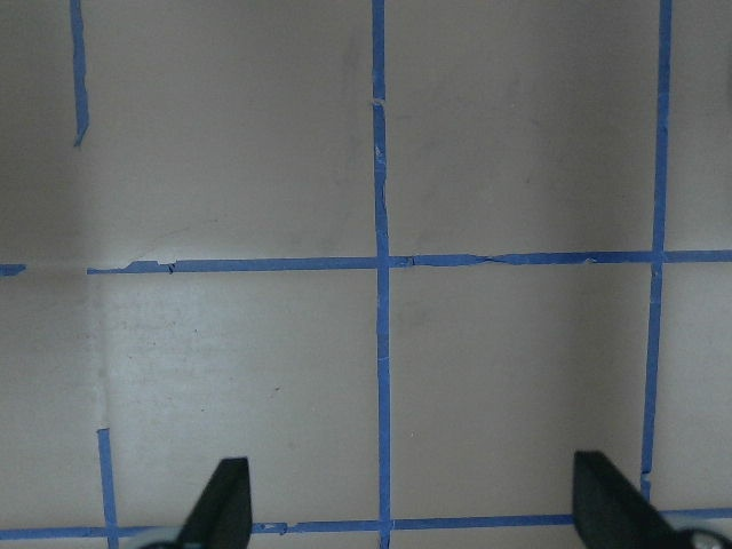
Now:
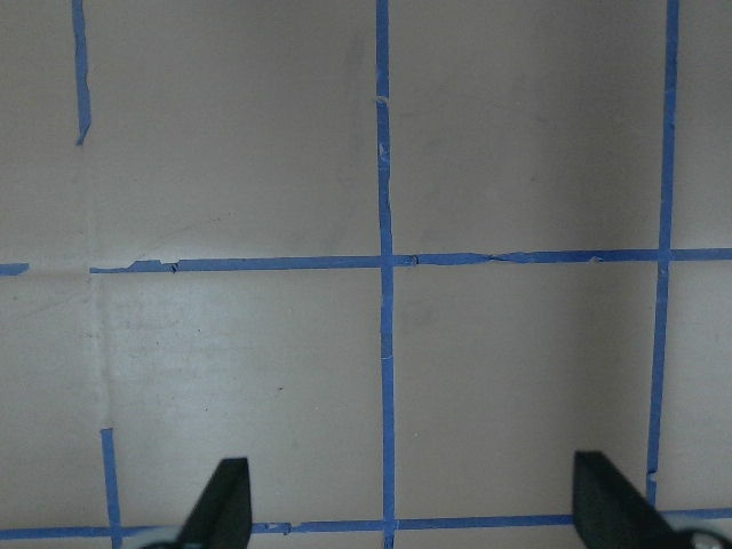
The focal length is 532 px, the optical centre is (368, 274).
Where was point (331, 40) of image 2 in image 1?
[328, 43]
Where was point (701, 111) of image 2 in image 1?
[694, 114]
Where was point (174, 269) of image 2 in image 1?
[171, 270]
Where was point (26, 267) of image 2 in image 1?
[24, 267]
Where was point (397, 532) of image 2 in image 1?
[393, 532]
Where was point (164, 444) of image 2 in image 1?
[160, 444]
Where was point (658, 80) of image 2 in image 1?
[651, 84]
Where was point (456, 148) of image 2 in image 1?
[452, 150]
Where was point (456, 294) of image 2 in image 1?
[452, 295]
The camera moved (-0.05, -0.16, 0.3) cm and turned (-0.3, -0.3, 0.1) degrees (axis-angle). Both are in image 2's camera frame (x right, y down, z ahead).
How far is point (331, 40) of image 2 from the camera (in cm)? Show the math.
In image 1: (328, 43)
Lens distortion: small
With the camera's turn undone = (328, 43) rotated by (0.3, 0.3, -0.1) degrees = (330, 40)
Parallax in x = 330 - 331 = -1 px, too small to triangulate
Depth by eye: about 42.7 cm
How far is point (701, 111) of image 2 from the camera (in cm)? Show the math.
In image 1: (694, 114)
Lens distortion: small
With the camera's turn undone = (694, 114) rotated by (0.3, 0.3, -0.1) degrees = (698, 110)
Parallax in x = 698 - 701 = -3 px, too small to triangulate
Depth by eye: about 43.9 cm
